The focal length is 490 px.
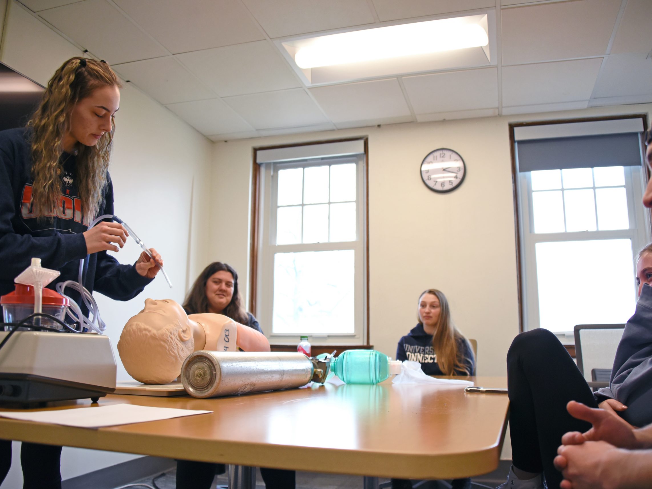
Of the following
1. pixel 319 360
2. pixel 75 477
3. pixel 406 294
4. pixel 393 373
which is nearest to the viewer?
pixel 319 360

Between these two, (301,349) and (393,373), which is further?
(301,349)

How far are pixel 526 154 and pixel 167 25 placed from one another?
284cm

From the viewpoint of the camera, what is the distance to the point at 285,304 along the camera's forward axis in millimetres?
4436

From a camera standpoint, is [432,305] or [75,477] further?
[432,305]

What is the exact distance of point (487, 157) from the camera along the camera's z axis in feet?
13.2

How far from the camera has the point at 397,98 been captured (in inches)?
148

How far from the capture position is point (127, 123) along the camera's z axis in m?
3.50

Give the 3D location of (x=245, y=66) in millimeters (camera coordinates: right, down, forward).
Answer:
(-542, -1198, 3335)

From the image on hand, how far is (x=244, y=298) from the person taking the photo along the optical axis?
437 cm

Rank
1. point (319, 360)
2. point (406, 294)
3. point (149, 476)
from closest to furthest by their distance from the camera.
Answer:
point (319, 360)
point (149, 476)
point (406, 294)

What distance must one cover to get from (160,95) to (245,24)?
117 centimetres

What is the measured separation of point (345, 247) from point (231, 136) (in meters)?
1.46

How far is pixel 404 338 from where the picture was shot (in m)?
3.42

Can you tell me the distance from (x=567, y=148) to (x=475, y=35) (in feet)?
4.67

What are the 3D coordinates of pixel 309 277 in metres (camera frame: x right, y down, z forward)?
(-0.15, 0.29, 4.41)

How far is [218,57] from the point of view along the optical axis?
10.6 ft

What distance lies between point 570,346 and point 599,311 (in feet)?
1.37

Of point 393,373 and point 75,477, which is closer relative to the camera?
point 393,373

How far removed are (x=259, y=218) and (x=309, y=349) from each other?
145 centimetres

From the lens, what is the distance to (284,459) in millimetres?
505

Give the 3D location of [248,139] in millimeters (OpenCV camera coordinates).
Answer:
(-721, -971, 4602)

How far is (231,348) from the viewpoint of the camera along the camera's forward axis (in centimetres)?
139
